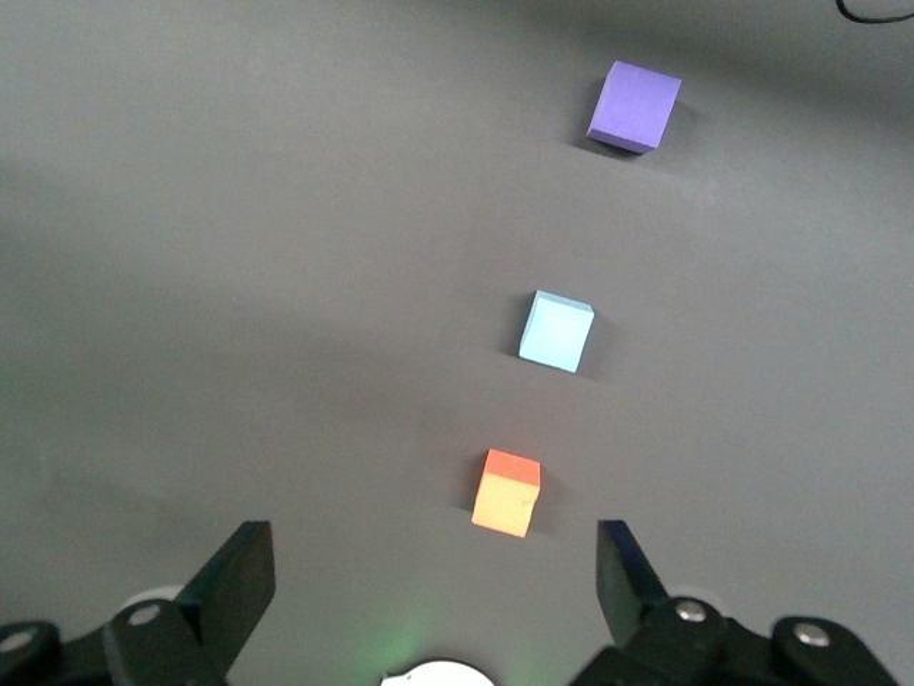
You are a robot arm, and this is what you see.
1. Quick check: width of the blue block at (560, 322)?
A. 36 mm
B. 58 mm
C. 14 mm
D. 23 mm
B.
